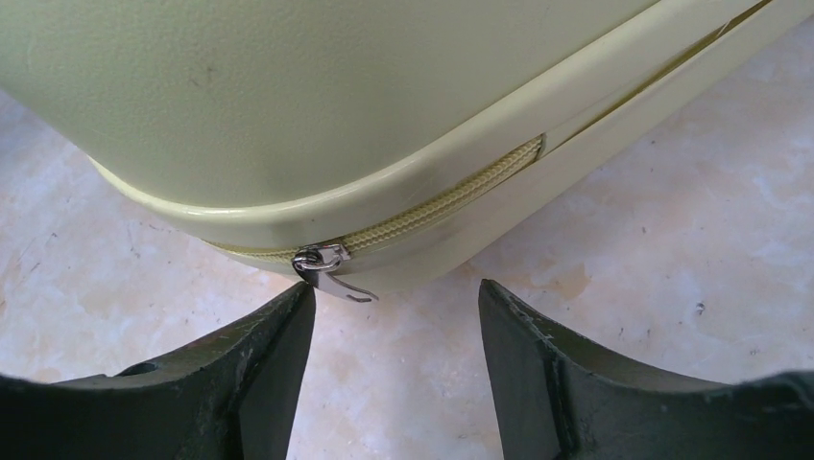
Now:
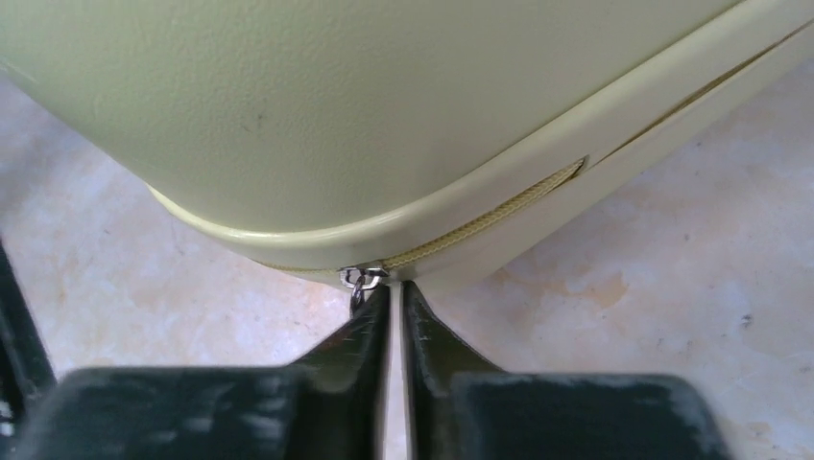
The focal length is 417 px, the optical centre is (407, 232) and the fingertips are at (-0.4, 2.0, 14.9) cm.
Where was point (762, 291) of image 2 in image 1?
[714, 280]
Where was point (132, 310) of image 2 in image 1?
[82, 316]
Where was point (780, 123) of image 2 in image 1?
[725, 122]
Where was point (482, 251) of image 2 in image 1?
[449, 237]
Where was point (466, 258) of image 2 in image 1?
[431, 242]
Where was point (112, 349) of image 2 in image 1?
[59, 358]
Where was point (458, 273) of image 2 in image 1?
[426, 263]
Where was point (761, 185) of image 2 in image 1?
[710, 180]
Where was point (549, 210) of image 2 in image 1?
[513, 194]
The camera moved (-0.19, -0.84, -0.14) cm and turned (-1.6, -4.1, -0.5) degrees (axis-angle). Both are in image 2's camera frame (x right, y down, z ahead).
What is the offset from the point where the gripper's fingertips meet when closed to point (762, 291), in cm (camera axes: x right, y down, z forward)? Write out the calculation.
Match in image 1: (714, 280)
Lens distortion: small, but the shift is too small to rely on once the turn is undone
Estimated depth ≈ 18.6 cm
Right of the camera ≈ 16.1 cm
Down from the camera ≈ 2.7 cm
Offset = (right, down, depth) − fingertips = (16.1, 2.7, 18.6) − (-0.4, 2.0, 14.9) = (16.5, 0.7, 3.7) cm
Would closing now pinch that exact spot? no
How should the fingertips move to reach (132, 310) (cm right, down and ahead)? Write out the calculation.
Match in image 1: (82, 316)
Lens distortion: small, but the shift is too small to rely on once the turn is undone
Estimated depth ≈ 28.6 cm
Right of the camera ≈ -19.1 cm
Down from the camera ≈ 5.4 cm
Offset = (right, down, depth) − fingertips = (-19.1, 5.4, 28.6) − (-0.4, 2.0, 14.9) = (-18.7, 3.4, 13.7) cm
Would closing now pinch that exact spot? no
